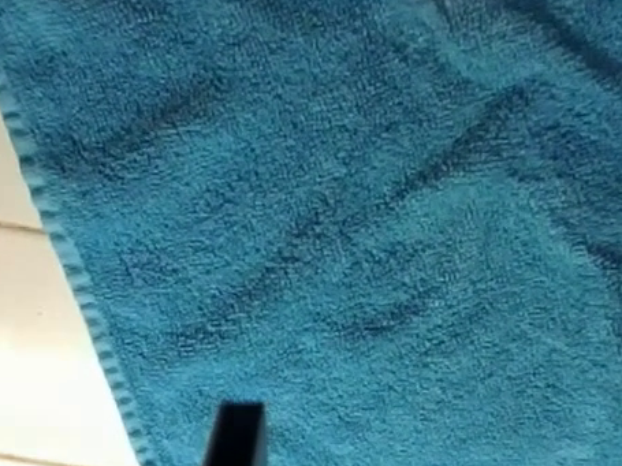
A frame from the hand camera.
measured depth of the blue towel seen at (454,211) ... 364 millimetres
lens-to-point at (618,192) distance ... 355 millimetres
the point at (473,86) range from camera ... 345 millimetres
